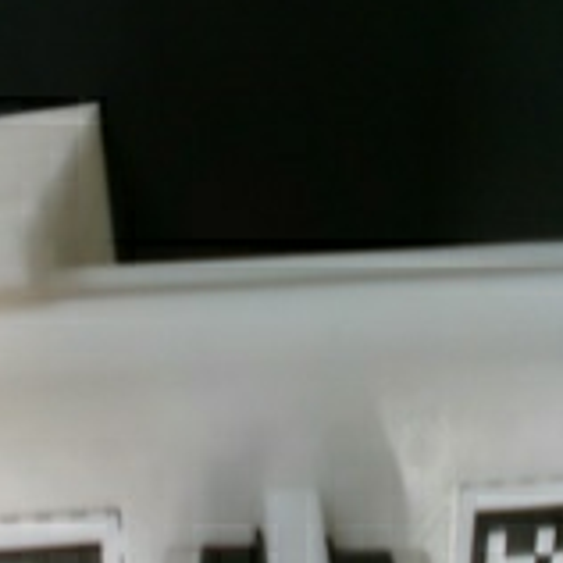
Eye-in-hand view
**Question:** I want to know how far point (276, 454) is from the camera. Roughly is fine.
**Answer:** About 0.11 m

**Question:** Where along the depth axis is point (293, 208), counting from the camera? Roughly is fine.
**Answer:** About 0.13 m

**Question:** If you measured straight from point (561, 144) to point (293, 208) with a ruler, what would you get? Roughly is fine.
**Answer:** About 0.06 m

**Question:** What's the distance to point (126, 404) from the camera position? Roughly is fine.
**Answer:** About 0.11 m

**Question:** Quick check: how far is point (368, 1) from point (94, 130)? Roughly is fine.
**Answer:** About 0.06 m

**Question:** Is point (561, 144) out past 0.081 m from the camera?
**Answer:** Yes

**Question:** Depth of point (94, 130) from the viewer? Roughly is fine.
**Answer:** About 0.12 m

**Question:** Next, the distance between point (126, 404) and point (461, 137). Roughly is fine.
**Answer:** About 0.08 m

